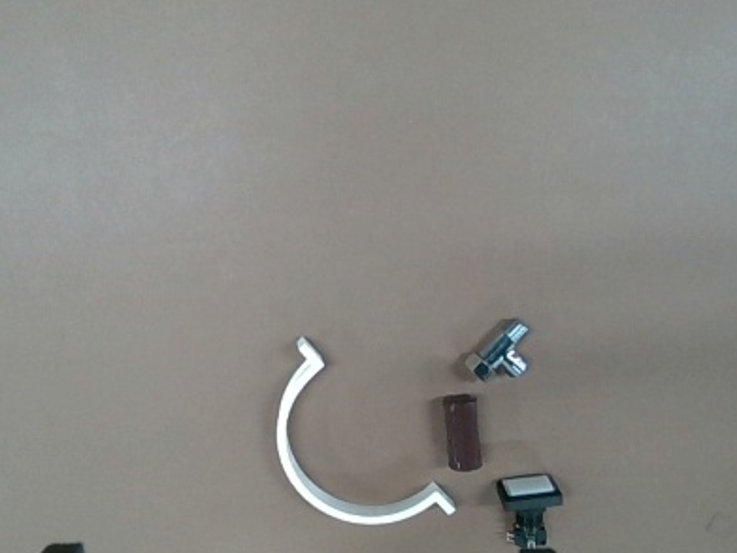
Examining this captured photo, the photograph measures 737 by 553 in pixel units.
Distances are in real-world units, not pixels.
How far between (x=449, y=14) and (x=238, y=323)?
1.014 feet

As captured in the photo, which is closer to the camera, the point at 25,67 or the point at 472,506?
the point at 25,67

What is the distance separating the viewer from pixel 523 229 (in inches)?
24.71

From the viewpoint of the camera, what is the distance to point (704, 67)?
622mm

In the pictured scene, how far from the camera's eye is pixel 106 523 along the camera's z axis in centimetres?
63.3

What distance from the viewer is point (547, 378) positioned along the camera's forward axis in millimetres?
643

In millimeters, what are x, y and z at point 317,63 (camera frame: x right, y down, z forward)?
(-42, -173, 603)

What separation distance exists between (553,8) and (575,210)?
16.5 cm

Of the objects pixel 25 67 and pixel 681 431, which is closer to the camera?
pixel 25 67

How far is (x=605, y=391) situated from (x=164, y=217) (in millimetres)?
411

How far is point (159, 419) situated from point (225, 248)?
0.529 ft

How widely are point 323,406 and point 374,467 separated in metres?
0.072

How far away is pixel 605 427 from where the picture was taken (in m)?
0.651

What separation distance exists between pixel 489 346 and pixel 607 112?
8.62 inches

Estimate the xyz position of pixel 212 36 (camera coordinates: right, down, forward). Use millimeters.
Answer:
(-127, -193, 596)

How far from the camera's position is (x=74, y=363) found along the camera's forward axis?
24.29 inches

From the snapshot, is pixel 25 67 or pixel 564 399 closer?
pixel 25 67

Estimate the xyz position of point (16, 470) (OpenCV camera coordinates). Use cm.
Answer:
(-31.0, 17.1, 62.4)

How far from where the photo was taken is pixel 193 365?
0.623 metres

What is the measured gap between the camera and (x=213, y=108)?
0.602 m

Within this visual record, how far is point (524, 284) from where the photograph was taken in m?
0.633
